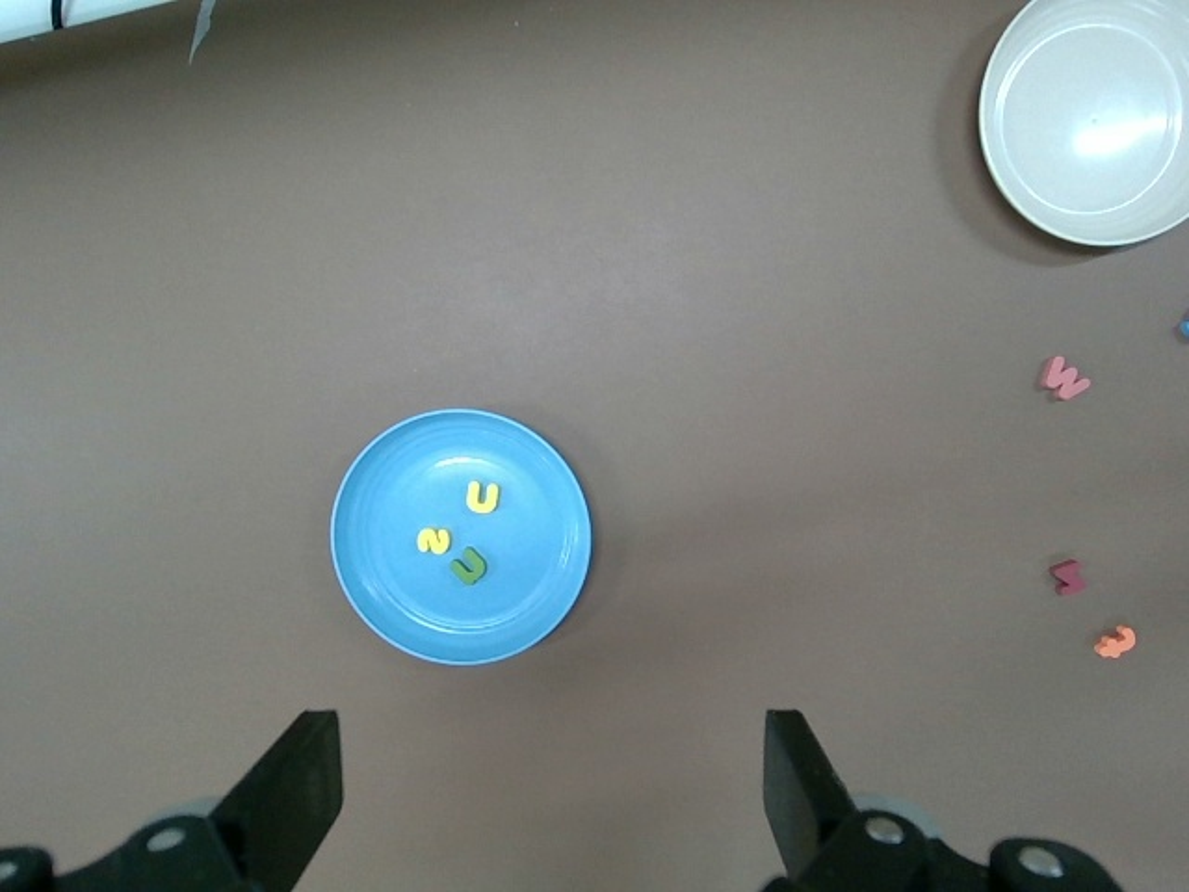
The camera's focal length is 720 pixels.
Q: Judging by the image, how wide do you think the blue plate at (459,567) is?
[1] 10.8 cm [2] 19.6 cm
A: [2]
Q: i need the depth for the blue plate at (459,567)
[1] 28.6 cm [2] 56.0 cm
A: [2]
